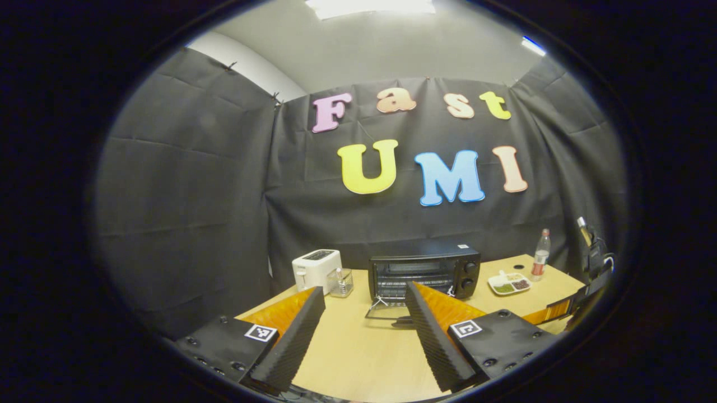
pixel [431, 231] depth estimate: 34.7 inches.
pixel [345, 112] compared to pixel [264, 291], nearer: Pixel [264, 291].
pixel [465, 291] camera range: 17.3 inches.
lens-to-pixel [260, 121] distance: 43.6 inches.
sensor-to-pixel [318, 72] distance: 69.4 inches.
